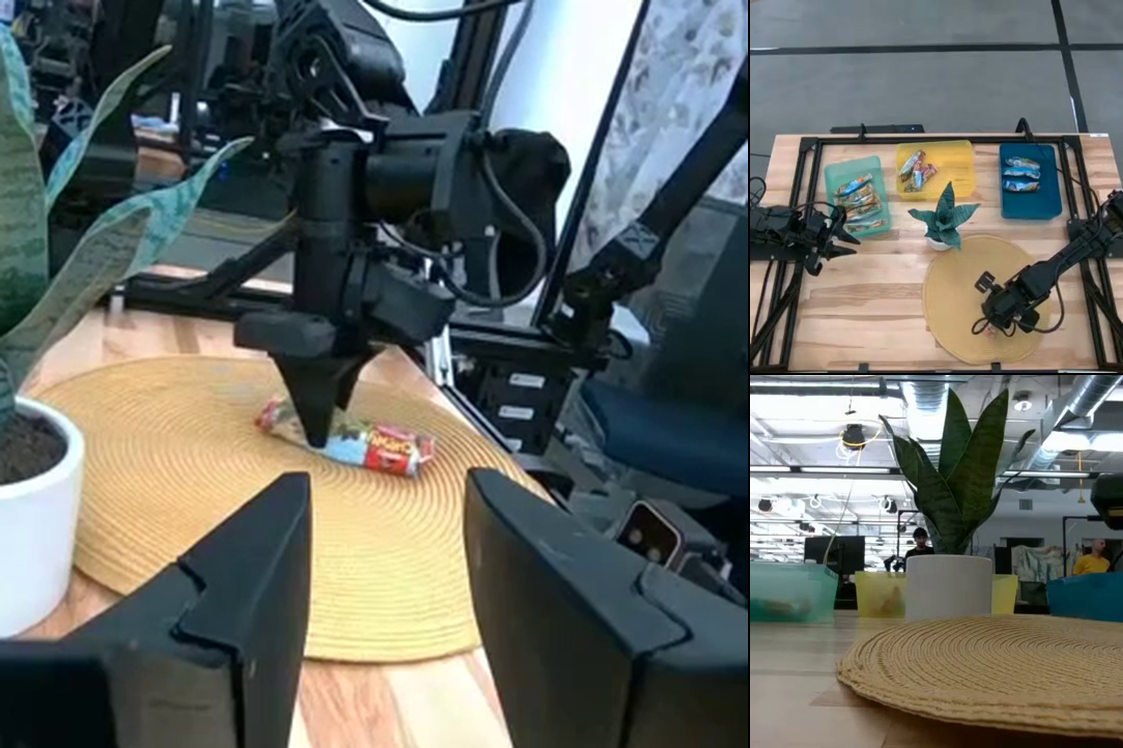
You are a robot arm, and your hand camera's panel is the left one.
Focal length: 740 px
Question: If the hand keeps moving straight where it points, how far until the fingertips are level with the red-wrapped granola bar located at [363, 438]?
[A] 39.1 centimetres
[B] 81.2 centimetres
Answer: A

